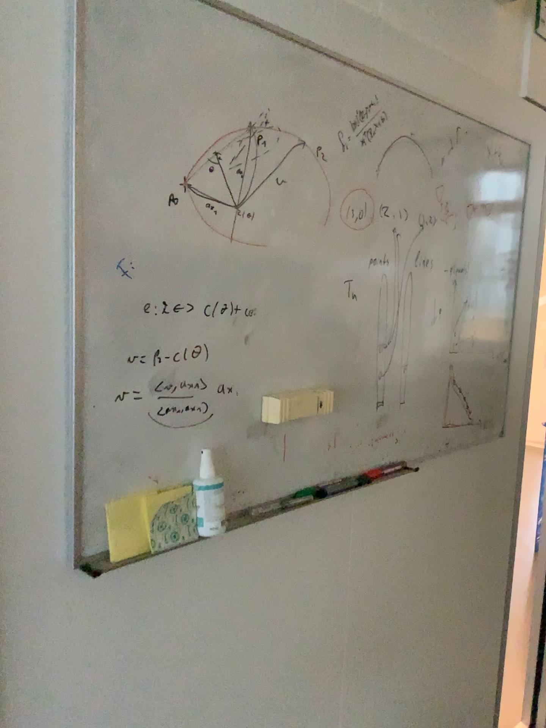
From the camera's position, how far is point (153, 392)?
0.83 m

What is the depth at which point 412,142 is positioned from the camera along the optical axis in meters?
1.18

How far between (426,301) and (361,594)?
63cm

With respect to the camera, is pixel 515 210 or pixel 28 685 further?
pixel 515 210

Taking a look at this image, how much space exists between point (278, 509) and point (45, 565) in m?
0.38

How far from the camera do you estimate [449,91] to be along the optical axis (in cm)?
127

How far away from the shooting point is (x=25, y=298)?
2.31ft

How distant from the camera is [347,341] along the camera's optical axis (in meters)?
1.11

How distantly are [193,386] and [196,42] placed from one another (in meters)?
0.47

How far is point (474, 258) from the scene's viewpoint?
4.62 ft

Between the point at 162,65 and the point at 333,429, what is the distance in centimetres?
66

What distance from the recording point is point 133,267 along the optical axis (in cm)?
78

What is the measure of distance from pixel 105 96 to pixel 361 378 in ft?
2.18

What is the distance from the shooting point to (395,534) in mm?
1326

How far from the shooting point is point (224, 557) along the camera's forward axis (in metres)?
0.99

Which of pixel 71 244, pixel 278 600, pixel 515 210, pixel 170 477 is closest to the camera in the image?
pixel 71 244

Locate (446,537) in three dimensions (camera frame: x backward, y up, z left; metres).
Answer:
(-1.49, -0.45, -0.43)

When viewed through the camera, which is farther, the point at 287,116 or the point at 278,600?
the point at 278,600

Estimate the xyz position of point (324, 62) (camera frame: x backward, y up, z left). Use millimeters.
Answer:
(-993, 481, -86)

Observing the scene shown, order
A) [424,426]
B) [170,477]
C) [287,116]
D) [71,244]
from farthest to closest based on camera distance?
[424,426], [287,116], [170,477], [71,244]

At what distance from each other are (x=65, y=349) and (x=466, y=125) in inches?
40.0

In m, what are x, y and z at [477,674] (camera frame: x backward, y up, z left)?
(-1.71, -0.90, -0.58)

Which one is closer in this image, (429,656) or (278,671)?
(278,671)
